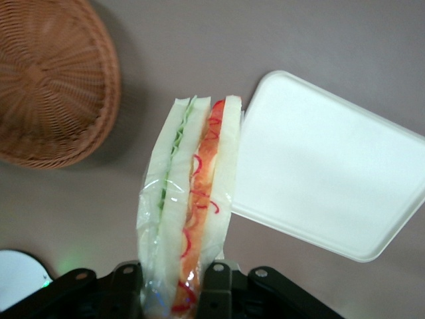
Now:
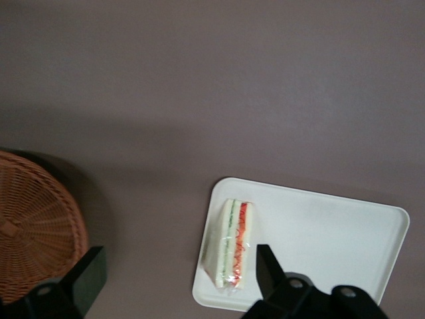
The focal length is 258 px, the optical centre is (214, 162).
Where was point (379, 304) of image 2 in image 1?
[385, 243]
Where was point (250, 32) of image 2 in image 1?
out of view
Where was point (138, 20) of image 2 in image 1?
out of view
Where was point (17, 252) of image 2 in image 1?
[40, 103]
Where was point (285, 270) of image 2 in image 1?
[307, 189]
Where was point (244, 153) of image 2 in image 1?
[304, 48]
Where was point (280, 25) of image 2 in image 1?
out of view
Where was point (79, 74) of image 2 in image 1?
out of view
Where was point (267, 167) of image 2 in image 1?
[324, 71]
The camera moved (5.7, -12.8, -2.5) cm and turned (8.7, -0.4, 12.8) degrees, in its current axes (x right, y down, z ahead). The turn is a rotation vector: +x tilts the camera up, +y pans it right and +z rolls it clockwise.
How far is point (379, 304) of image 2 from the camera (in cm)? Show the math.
Same point in image 1: (385, 243)
Lens distortion: small
Without the rotation = (385, 243) rotated by (-8.7, 0.4, -12.8) degrees = (415, 245)
Disparity in y = 245 - 304 = -59 px
Pixels from centre = 245 - 162 = 83 px
Depth = (focal length * move down - pixels from centre * move ahead) / disparity = (258 * (-12.8) - 83 * (-2.5)) / (-59) = (-3302.4 - (-207.5)) / (-59) = -3094.9 / (-59) = 52.5 cm
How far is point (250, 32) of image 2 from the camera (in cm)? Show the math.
Same point in image 1: out of view, so can't triangulate
Depth by eye: about 41.2 cm
